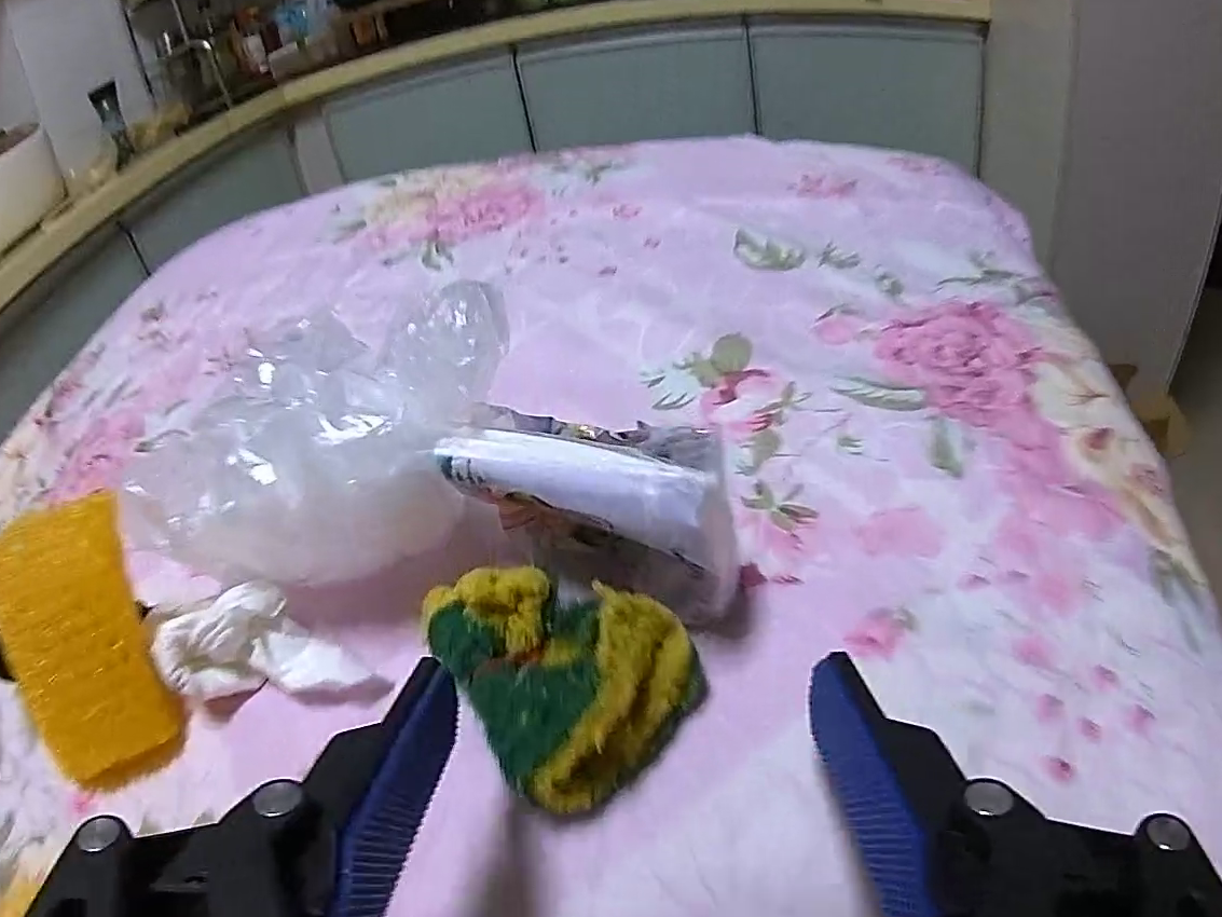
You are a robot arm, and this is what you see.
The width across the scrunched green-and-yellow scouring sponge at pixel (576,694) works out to 4.6 cm.
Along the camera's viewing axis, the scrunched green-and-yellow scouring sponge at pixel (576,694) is 12.5 cm out.
